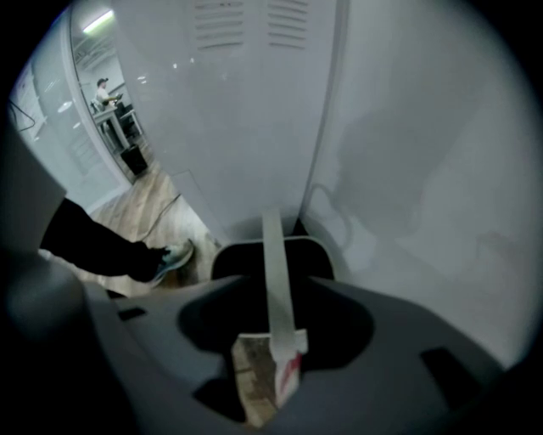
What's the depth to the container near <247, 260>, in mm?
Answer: 335
